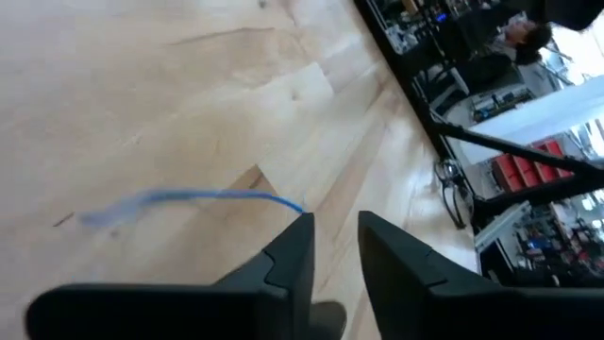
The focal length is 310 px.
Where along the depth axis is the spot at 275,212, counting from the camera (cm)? It's about 19.9 centimetres away.
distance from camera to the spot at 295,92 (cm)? The depth is 27.9 centimetres.
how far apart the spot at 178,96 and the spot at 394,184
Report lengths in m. Around 0.286 metres.
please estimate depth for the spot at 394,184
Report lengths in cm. It's about 38.4 centimetres away.
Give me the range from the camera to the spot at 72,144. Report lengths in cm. Looks like 12.3 centimetres.
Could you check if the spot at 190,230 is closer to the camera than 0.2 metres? yes
